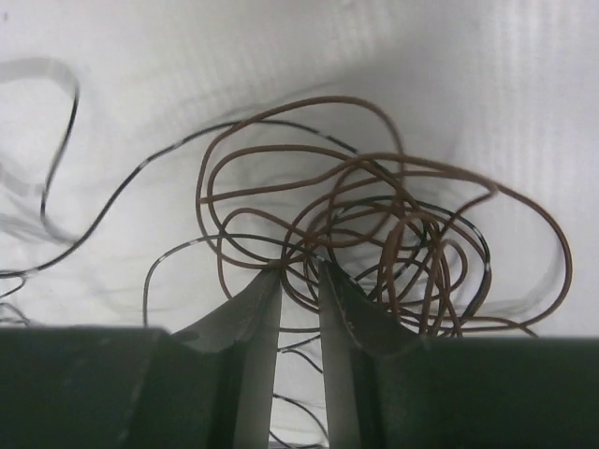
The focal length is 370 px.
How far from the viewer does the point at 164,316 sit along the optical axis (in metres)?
0.201

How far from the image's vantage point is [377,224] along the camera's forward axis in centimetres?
13.4

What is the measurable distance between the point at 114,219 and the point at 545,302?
18.8 cm

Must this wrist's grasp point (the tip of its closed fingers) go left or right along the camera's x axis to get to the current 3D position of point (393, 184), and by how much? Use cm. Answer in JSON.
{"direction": "right", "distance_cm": 3.3}

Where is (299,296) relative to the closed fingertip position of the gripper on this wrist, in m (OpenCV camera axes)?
(0.001, 0.012, 0.011)

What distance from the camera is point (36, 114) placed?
157mm

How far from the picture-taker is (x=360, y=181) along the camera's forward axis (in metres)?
0.129

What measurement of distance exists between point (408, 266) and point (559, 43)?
0.264 ft

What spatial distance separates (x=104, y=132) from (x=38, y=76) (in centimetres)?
3.3

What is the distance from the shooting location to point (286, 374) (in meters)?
0.197

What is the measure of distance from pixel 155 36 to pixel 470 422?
0.142 metres

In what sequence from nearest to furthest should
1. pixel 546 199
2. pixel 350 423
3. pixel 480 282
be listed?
pixel 350 423, pixel 546 199, pixel 480 282

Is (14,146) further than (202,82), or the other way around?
(14,146)

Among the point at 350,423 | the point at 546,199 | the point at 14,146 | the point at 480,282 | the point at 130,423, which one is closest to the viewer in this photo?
the point at 130,423

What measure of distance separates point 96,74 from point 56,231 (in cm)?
9.5

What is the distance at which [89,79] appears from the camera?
141mm

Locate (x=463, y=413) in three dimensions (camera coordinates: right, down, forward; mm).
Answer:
(13, 15, 29)

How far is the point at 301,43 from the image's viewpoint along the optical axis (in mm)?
114

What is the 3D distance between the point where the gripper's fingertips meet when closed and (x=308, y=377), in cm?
7.6

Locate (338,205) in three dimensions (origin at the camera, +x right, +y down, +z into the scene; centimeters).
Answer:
(1.4, -0.9, 13.5)

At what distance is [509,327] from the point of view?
0.469ft

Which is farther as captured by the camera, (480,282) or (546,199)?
(480,282)

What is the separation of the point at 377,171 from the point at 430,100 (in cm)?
2.8

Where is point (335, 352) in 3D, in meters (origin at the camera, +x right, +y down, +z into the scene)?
(0.008, 0.029, 0.087)

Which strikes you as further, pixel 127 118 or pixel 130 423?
pixel 127 118

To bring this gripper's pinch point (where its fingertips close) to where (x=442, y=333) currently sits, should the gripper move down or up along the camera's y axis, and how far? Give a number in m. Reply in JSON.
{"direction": "down", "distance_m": 0.024}

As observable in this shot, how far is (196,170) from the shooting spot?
148 mm
